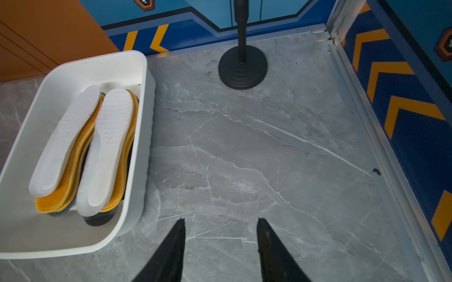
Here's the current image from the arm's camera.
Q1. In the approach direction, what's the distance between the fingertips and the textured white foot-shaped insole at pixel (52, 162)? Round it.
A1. 18cm

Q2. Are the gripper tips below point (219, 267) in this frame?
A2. no

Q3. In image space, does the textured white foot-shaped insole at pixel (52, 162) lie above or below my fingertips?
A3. above

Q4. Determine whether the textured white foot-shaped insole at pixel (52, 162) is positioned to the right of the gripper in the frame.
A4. no

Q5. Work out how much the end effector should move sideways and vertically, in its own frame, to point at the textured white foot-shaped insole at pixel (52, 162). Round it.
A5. 31cm left, then 8cm down

